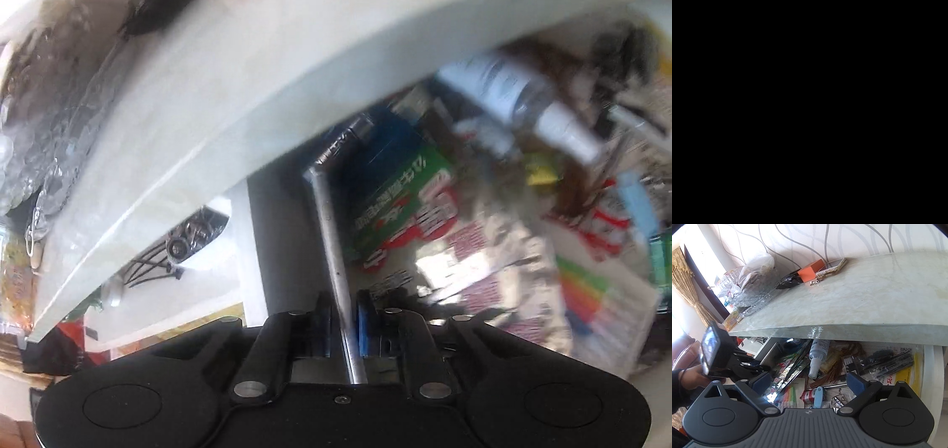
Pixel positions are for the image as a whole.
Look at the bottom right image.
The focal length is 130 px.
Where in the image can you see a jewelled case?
(834, 264)

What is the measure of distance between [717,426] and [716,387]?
37mm

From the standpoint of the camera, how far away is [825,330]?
0.18 m

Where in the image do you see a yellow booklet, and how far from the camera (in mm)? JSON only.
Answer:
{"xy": [910, 376], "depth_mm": 165}

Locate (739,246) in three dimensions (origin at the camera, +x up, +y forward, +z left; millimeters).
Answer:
(626, 563, 452)

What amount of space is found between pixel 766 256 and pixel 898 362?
681 mm

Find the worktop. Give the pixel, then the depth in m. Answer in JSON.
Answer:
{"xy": [844, 301], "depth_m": 0.188}

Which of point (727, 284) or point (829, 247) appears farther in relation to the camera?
point (727, 284)

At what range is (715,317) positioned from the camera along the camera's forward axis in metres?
1.89

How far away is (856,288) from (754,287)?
426mm

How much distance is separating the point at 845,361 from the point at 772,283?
1.512 feet

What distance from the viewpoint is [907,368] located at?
177 millimetres

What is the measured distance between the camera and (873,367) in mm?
219

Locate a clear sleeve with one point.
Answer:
(892, 361)

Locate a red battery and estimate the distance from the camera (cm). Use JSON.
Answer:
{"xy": [810, 395], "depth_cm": 23.7}

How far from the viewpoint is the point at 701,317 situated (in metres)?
1.72

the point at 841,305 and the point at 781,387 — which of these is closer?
the point at 841,305

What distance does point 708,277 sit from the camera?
94.5cm

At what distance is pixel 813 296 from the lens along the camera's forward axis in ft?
0.91

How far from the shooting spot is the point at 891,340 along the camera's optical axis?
123 mm

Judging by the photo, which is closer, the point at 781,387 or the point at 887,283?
the point at 887,283

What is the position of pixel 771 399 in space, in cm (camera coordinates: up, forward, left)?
(-12.5, 26.4, 8.4)

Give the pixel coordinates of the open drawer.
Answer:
[930, 361]
